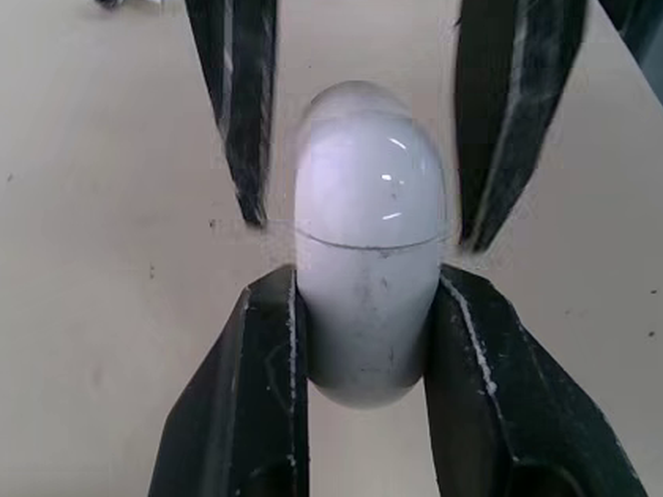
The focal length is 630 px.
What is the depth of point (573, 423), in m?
0.06
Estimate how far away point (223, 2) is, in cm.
9.8
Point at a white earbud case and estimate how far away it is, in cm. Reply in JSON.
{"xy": [367, 261], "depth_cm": 7.4}
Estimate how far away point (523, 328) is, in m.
0.07
